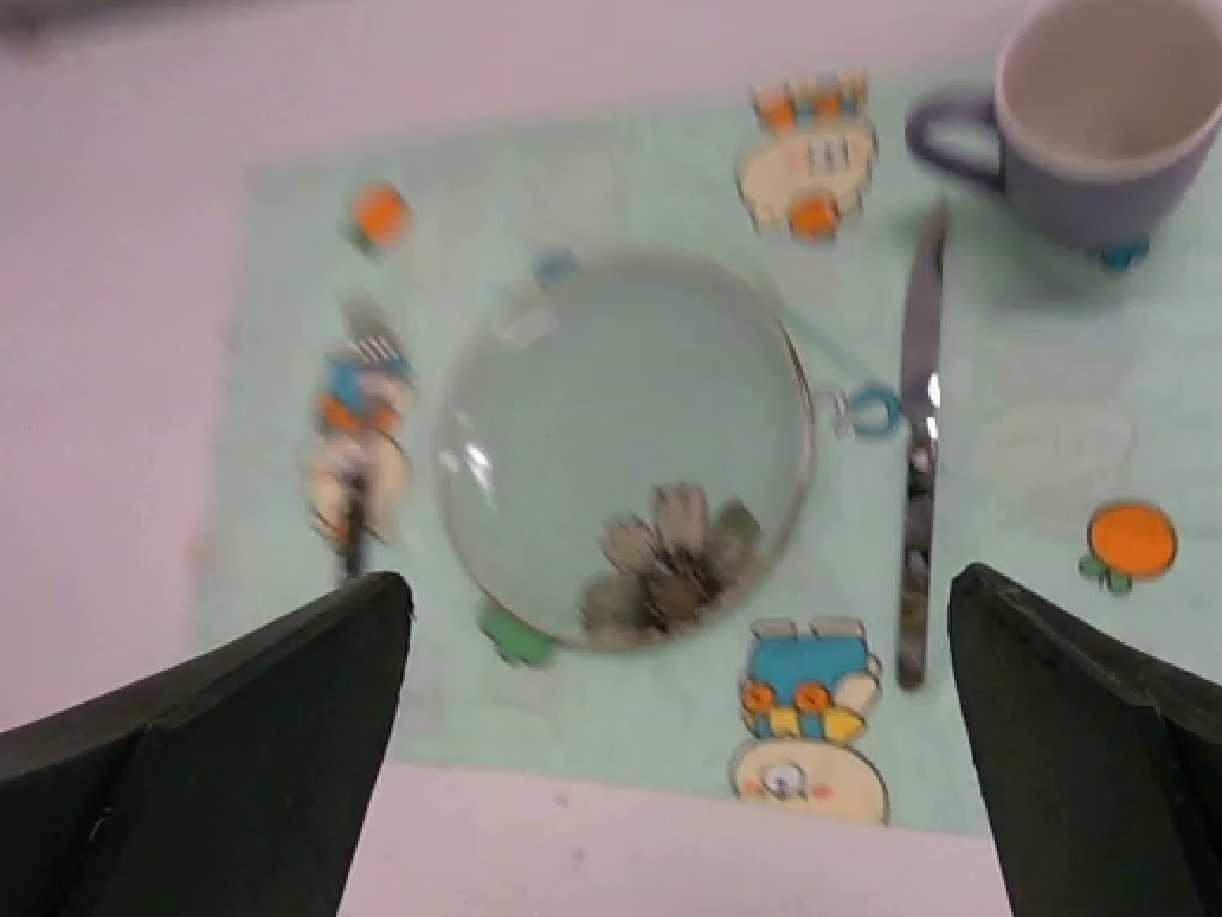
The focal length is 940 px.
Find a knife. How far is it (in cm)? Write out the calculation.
Location: (922, 309)
Endpoints: (908, 688), (926, 222)
Span in the image = sqrt((926 - 908)^2 + (688 - 222)^2) = 466 px
Real span: about 22.0 cm
Distance = focal length * real span / span in the image = 940 * 22.0 / 466 = 44.4 cm
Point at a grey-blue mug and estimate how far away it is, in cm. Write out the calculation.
Location: (1107, 105)
Endpoints: (1008, 45), (1201, 161)
Span in the image = sqrt((1201 - 1008)^2 + (161 - 45)^2) = 225 px
Real span: about 8.2 cm
Distance = focal length * real span / span in the image = 940 * 8.2 / 225 = 34.3 cm
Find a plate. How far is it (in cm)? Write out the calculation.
Location: (626, 444)
Endpoints: (624, 252), (624, 645)
Span in the image = 645 - 252 = 393 px
Real span: about 20.4 cm
Distance = focal length * real span / span in the image = 940 * 20.4 / 393 = 48.8 cm
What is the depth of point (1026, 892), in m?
0.114
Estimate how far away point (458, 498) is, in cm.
50.0
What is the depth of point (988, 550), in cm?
41.9
